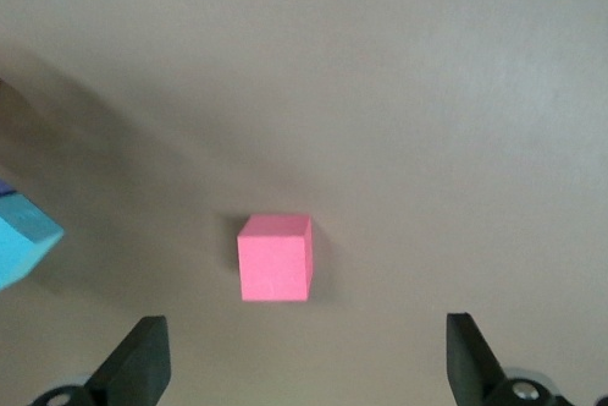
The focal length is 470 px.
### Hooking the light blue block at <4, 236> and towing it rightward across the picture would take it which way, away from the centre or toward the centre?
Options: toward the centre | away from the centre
toward the centre

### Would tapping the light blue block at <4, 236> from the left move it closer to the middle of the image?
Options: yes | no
yes

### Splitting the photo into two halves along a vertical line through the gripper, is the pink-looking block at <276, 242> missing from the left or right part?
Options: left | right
right

